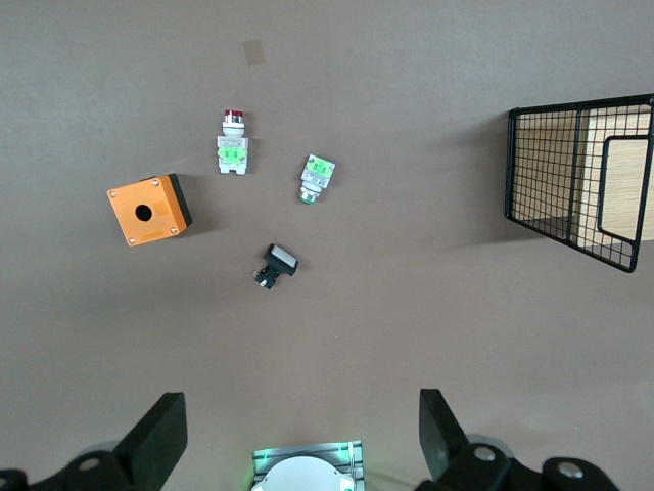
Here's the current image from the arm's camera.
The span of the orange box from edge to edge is 3.5 inches.
